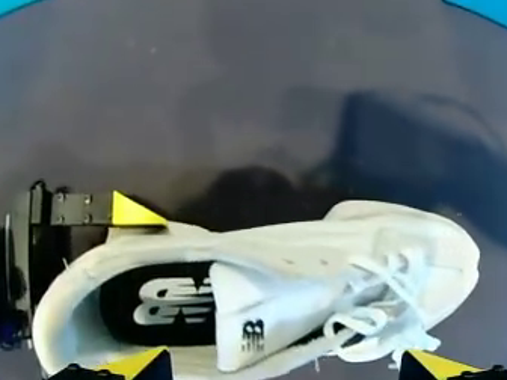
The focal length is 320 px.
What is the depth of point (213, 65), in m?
0.214
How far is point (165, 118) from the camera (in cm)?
21.1
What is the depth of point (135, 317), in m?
0.173
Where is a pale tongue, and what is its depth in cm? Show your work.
Position in the image: (263, 311)
Endpoints: (216, 317), (332, 308)
Size in pixels = sqrt((332 - 216)^2 + (317 - 308)^2) = 116 px
Actual size: about 5.4 cm
Distance = focal length * actual size / size in pixels = 320 * 5.4 / 116 = 14.9 cm
